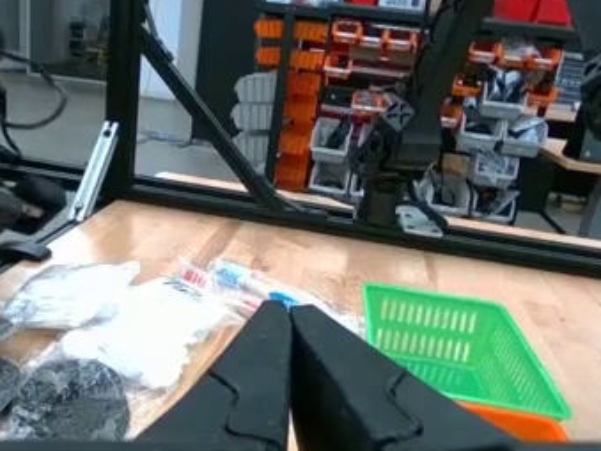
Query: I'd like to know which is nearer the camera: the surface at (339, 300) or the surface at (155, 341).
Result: The surface at (155, 341).
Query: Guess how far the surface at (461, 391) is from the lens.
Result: 45.6 centimetres.
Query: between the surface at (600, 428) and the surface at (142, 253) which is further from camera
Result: The surface at (142, 253).
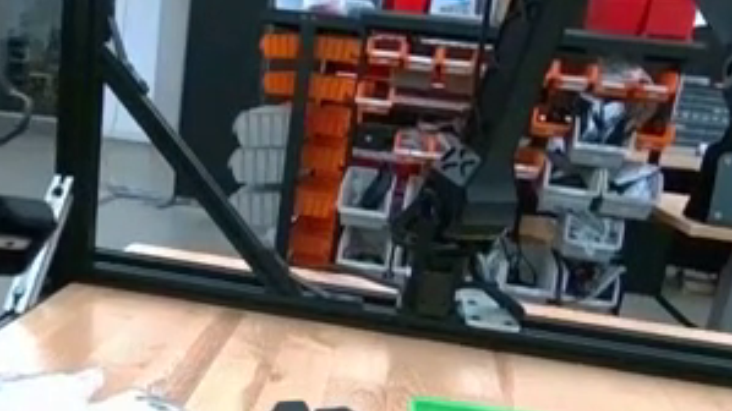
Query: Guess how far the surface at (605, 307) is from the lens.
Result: 259.9 centimetres.
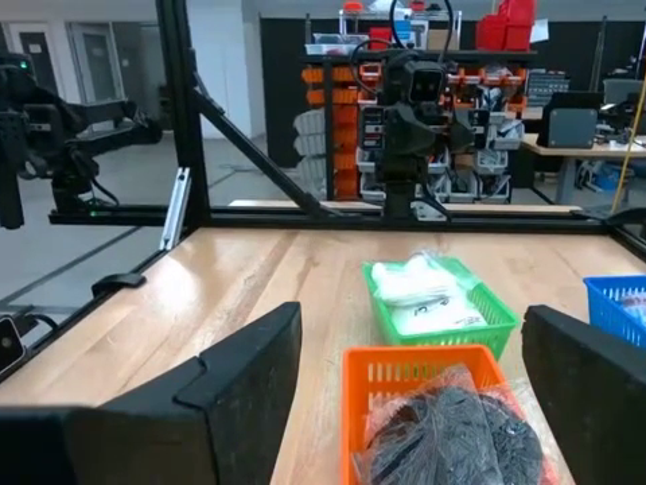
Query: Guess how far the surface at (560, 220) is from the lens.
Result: 76.2 centimetres.
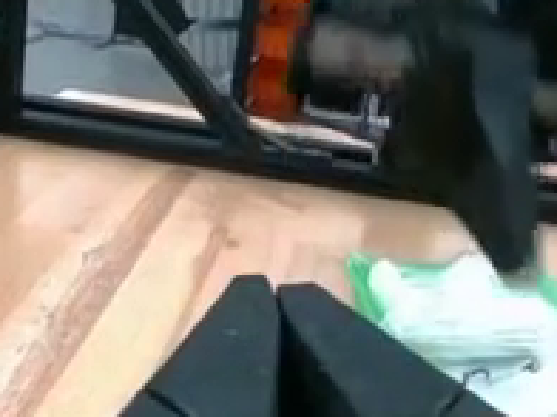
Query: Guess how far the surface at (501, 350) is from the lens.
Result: 42.7 centimetres.
